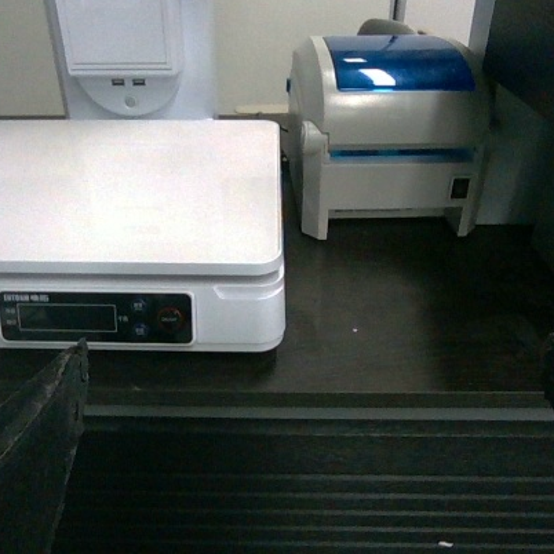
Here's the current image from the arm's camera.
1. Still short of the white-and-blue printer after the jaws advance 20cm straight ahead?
Yes.
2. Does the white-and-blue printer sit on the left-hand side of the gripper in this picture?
No.
